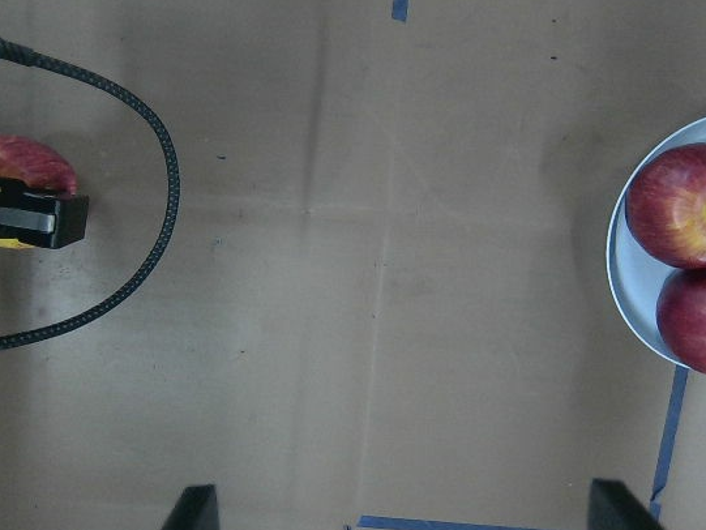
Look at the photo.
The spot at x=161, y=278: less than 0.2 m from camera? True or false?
false
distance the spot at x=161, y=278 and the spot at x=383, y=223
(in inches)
6.6 in
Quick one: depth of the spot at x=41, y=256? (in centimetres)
44.4 cm
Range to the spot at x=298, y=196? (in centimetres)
43.7 cm
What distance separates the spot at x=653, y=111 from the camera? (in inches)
16.8 in
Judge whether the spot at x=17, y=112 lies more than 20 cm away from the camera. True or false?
true
